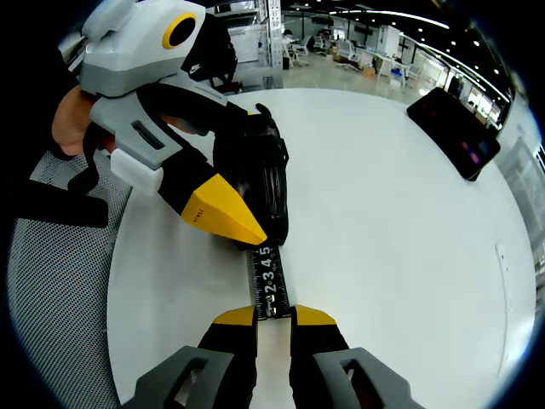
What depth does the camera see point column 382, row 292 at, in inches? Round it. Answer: 5 inches.
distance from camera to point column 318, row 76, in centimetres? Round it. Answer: 233 centimetres.
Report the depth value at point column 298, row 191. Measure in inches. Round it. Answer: 7 inches.
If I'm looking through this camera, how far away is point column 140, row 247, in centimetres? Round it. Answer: 16 centimetres.
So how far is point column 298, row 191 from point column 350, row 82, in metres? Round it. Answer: 3.30 metres.
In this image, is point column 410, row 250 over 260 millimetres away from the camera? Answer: Nope.
